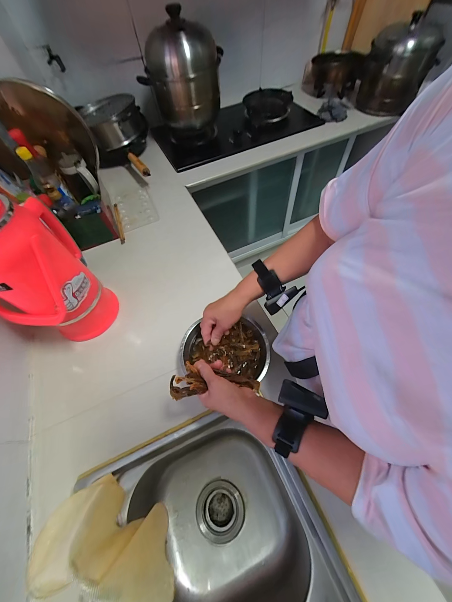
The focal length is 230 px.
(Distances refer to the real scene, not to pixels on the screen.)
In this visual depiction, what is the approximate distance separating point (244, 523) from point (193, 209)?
2.997 feet

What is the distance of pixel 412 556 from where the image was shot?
221 millimetres

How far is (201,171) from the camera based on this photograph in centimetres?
92.1

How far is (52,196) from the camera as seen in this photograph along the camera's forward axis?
0.67 m

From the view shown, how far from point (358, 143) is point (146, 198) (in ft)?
3.89

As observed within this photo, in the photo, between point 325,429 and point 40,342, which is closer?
point 325,429

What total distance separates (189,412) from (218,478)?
0.731ft

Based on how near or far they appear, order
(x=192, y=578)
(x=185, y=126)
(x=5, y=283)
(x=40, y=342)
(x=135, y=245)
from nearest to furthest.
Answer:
(x=5, y=283) < (x=192, y=578) < (x=40, y=342) < (x=135, y=245) < (x=185, y=126)

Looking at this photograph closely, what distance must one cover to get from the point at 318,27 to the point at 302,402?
5.866 feet

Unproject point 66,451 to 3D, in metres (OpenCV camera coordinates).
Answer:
(-0.336, 0.317, 0.479)

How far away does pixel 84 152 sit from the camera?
0.87m

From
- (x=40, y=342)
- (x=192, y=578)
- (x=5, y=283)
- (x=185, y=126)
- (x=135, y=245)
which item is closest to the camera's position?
(x=5, y=283)

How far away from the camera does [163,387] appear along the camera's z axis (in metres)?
0.53

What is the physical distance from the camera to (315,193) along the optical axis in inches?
54.15

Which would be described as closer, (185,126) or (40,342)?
(40,342)

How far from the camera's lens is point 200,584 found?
453 millimetres

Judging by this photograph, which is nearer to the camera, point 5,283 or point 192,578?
point 5,283

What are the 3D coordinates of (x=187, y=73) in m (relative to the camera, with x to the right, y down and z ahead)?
(-0.132, -0.788, 0.786)

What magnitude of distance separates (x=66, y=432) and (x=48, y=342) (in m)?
0.24

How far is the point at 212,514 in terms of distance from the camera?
56.8 centimetres

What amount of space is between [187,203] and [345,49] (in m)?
1.33

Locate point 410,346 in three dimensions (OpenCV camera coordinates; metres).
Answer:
(0.159, 0.039, 0.195)

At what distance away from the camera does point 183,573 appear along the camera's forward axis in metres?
0.47
